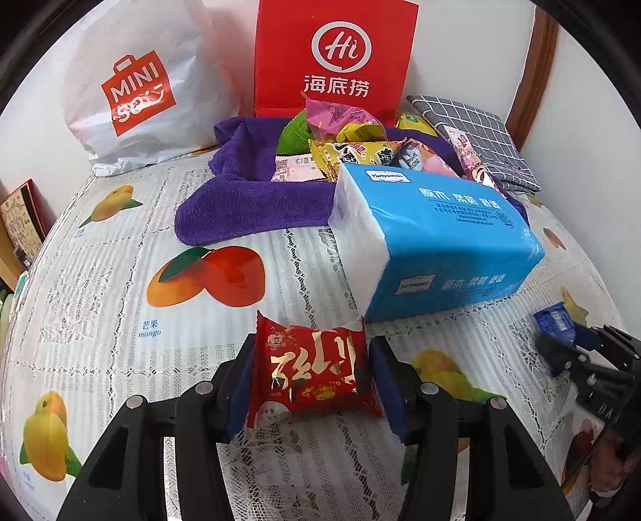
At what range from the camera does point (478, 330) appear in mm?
144

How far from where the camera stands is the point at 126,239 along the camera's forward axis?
16.4 cm

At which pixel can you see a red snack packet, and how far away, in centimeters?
(316, 368), 10.0 centimeters

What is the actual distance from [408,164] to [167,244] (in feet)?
0.715

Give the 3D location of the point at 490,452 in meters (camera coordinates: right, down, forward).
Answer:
(0.049, 0.049, 0.043)

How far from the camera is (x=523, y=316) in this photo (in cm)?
15.5

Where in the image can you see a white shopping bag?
[132, 92]

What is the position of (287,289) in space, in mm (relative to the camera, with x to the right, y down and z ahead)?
(-18, 7, 151)

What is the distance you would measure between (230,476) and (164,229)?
0.182 m

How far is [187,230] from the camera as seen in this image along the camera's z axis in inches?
6.06

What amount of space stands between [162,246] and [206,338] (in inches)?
3.54

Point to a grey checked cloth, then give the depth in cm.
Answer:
[473,128], 38.2 cm

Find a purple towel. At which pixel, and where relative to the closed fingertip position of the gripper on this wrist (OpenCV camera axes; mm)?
(248, 209), offset (-47, -83, 33)

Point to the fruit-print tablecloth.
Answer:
(100, 280)

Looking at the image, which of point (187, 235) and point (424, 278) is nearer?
point (424, 278)

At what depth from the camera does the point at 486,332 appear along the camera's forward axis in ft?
0.469

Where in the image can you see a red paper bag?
[336, 60]

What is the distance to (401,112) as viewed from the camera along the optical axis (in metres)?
0.393

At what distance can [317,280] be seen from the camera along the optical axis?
15.8 cm

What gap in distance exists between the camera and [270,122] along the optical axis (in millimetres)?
285

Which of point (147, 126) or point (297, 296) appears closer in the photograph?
point (297, 296)

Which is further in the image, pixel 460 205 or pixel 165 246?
pixel 165 246

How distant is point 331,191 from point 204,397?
0.153 meters
